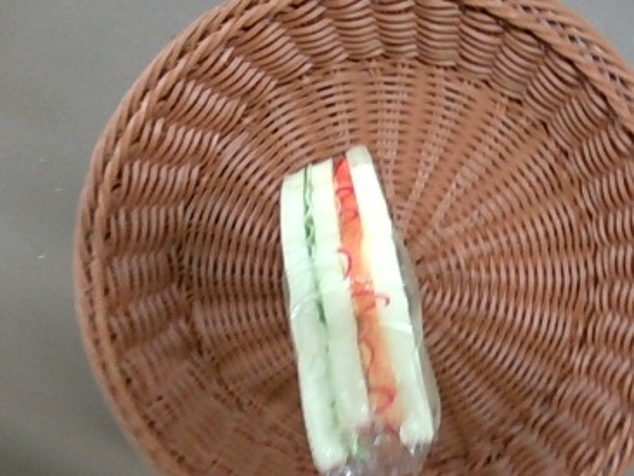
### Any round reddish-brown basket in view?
yep

